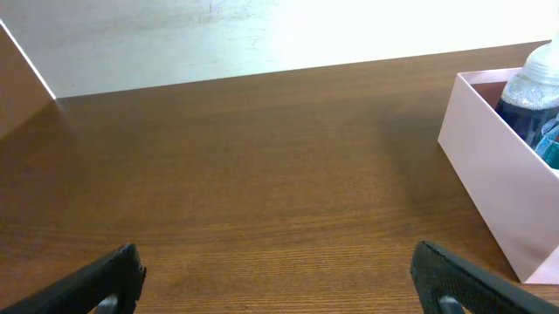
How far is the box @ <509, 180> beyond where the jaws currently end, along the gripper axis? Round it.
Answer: The approach depth from the fingertips to the box @ <509, 180> is about 13 centimeters.
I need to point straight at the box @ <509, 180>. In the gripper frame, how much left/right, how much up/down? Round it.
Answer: Aligning the claw with the box @ <509, 180> in the end effector's frame takes 19 centimeters to the right and 4 centimeters down.
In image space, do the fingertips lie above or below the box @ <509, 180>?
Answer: In the frame, the fingertips are below the box @ <509, 180>.
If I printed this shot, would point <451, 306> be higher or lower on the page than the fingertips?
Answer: Point <451, 306> is lower in the shot.
